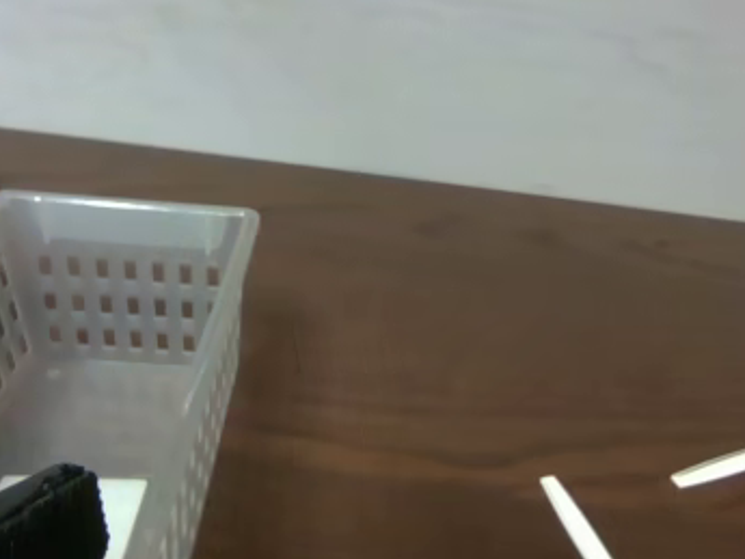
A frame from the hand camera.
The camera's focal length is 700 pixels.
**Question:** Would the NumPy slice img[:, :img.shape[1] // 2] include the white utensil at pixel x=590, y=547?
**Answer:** No

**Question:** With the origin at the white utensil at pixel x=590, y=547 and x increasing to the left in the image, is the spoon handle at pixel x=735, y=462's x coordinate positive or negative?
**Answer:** Negative

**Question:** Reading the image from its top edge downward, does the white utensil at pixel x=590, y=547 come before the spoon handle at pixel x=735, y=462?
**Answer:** No

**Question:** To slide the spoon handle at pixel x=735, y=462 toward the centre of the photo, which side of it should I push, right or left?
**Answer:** Right

